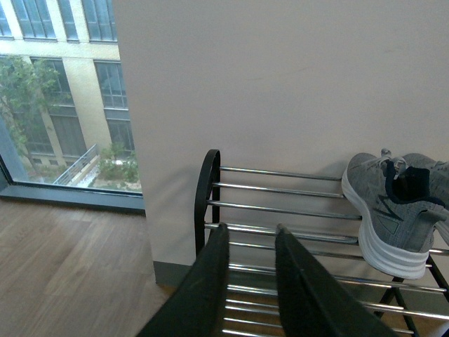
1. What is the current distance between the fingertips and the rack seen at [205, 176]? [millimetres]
356
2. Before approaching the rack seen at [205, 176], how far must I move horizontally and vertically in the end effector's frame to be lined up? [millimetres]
39 to the left and 165 down
